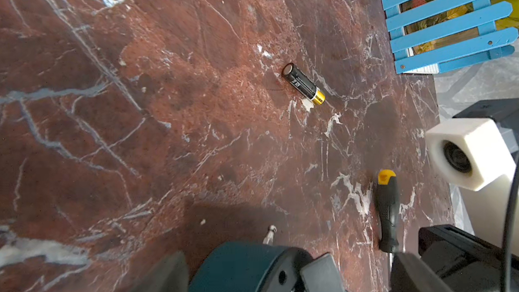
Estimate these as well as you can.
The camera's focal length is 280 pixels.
From the hand camera's perspective, the battery is offset from the gripper centerline by 5mm up.
The screwdriver is positioned to the gripper's right.
The forward offset of the screwdriver from the gripper's fingertips along the approach axis is 191mm.
The range from the camera to the battery is 239mm.
